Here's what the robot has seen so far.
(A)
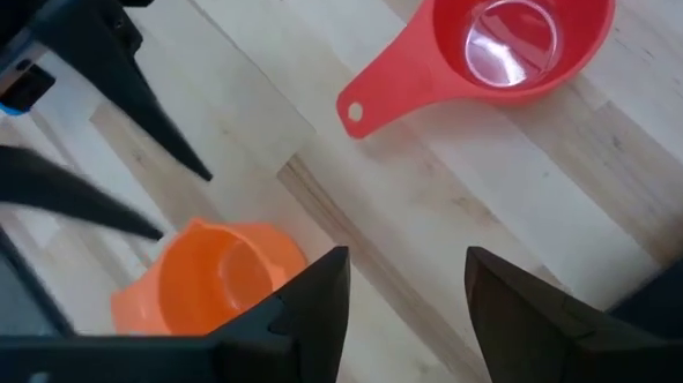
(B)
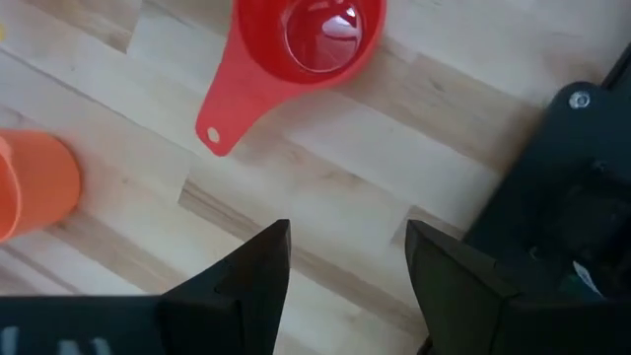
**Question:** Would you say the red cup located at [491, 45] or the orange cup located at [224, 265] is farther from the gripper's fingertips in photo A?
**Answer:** the orange cup

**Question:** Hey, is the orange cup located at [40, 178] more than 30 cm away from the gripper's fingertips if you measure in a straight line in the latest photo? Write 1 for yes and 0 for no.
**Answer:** 0

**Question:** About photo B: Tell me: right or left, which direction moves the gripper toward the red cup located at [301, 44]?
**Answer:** left

